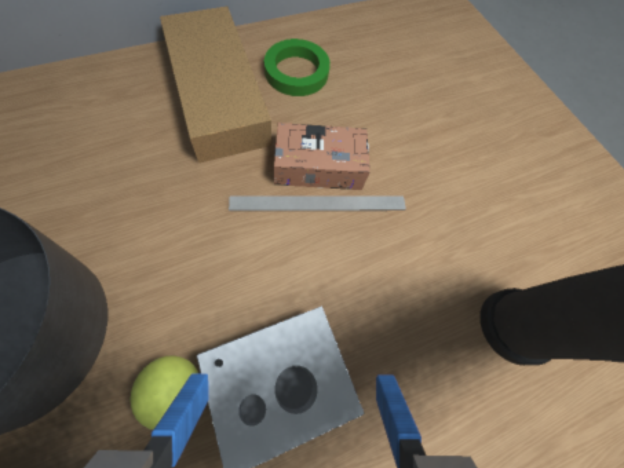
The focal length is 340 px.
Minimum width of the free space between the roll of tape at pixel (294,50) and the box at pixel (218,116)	3.1 cm
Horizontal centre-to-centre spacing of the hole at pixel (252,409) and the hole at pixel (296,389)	4.4 cm
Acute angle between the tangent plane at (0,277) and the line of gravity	90 deg
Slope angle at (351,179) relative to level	90 deg
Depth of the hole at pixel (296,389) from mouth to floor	5.3 cm
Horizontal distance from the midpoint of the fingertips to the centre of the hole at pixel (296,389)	1.4 cm
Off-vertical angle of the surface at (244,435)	90 deg
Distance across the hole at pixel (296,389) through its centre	4.1 cm
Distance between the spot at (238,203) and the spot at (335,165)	14.4 cm
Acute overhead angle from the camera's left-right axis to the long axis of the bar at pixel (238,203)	3 deg
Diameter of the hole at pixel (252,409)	2.5 cm
